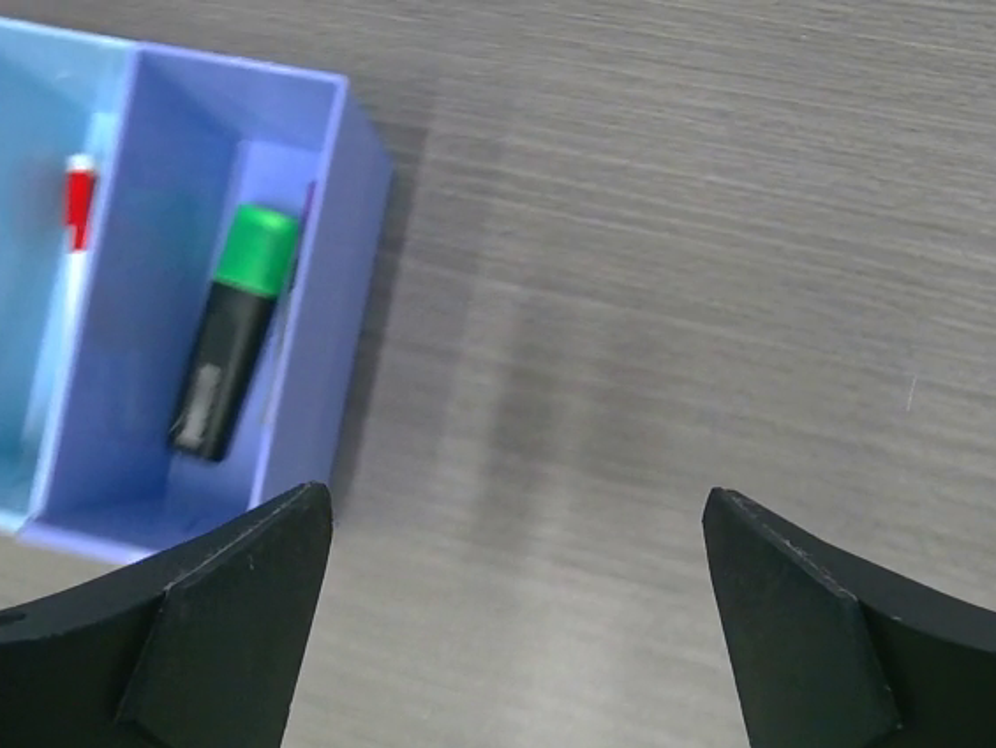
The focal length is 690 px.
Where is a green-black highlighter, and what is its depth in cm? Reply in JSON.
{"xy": [254, 265], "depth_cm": 27.4}
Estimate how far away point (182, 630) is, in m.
0.088
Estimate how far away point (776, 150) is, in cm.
27.3
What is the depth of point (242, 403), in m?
0.287
